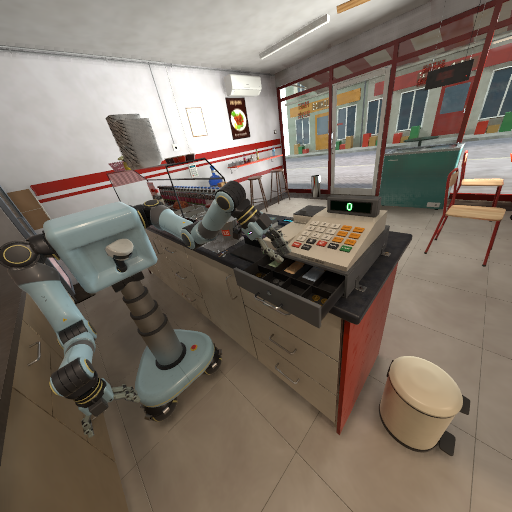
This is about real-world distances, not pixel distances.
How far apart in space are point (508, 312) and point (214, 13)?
384.4 centimetres

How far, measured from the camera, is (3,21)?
175.1 cm

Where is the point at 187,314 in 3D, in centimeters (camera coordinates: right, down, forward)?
(-68.6, 58.6, 201.6)

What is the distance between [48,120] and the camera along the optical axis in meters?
2.385

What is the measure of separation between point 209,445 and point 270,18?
4.134 meters

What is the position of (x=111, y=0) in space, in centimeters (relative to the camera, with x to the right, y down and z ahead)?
(-125.1, -221.1, 174.2)

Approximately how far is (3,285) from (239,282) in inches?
62.41

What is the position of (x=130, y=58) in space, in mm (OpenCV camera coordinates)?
(-1702, -2679, 2731)

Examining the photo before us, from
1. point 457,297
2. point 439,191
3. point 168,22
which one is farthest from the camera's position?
point 439,191

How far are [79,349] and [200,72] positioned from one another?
4444mm

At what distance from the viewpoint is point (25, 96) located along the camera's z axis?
2228 mm

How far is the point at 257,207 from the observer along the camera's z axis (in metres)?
4.923

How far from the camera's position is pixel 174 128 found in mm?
3356

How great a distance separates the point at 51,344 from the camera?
3.754 feet

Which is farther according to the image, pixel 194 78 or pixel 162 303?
pixel 194 78

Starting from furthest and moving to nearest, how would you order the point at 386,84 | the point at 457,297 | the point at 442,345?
the point at 386,84 > the point at 457,297 > the point at 442,345

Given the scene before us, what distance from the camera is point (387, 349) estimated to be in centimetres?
138.6

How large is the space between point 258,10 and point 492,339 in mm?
3734

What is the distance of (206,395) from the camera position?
1.316m

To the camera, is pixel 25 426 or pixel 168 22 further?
pixel 168 22

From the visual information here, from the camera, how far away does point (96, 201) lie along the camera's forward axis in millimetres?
2876

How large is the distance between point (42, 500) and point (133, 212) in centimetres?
89.7

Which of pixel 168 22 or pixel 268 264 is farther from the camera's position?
pixel 168 22
